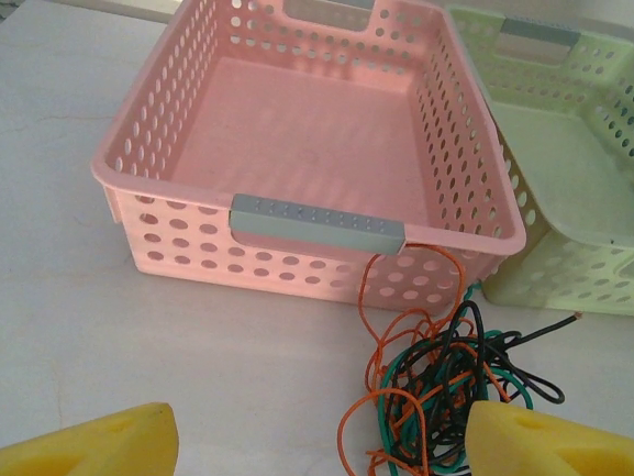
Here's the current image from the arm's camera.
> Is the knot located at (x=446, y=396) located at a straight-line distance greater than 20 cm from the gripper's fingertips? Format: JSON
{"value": false}
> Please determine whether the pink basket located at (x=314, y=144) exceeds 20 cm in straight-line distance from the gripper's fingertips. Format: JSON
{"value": true}
